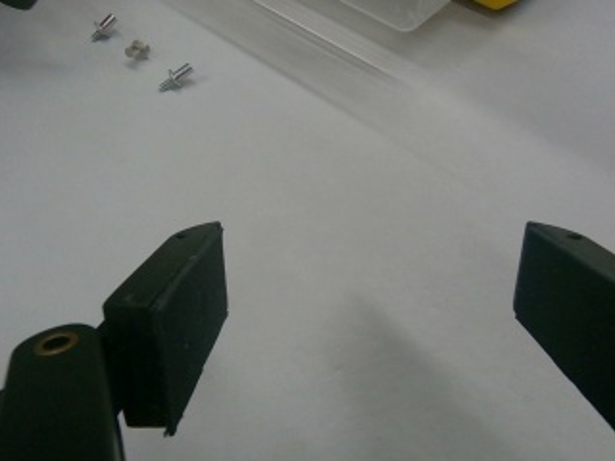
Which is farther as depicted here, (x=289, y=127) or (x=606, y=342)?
(x=289, y=127)

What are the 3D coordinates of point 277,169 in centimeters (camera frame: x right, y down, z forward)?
(-1.2, -2.6, 18.2)

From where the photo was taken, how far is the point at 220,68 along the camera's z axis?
21.8 centimetres

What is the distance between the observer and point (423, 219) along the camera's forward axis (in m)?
0.166

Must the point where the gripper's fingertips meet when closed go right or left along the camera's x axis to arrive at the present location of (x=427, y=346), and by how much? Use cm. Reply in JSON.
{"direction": "right", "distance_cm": 2.6}

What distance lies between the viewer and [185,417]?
131mm

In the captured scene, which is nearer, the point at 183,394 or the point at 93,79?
the point at 183,394

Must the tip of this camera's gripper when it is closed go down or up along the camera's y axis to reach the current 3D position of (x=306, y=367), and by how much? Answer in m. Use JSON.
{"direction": "down", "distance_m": 0.039}

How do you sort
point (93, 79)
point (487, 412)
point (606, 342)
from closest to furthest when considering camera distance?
point (606, 342), point (487, 412), point (93, 79)

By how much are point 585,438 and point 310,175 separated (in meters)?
0.134

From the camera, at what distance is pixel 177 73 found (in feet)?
0.677

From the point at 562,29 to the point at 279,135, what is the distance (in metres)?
0.181

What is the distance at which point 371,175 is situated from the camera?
179 mm

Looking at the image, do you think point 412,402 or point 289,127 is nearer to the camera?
point 412,402

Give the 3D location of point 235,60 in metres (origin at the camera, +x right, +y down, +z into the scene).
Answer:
(-0.037, -0.090, 0.222)

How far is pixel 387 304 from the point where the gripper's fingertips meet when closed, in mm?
44

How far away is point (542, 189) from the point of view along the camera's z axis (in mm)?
173

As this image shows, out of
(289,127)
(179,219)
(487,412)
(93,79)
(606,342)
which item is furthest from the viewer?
(93,79)

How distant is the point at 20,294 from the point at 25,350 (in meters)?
0.109

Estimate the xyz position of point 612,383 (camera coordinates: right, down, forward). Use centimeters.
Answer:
(5.3, 2.7, 6.9)

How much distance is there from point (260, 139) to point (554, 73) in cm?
15.9

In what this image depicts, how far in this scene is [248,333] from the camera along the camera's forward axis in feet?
0.474

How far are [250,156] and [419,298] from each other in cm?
9.5

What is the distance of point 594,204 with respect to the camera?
0.169 meters

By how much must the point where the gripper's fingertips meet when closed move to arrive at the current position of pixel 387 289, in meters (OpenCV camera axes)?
(0.014, 0.015, 0.040)

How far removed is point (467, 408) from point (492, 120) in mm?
134

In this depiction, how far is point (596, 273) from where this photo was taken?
71 mm
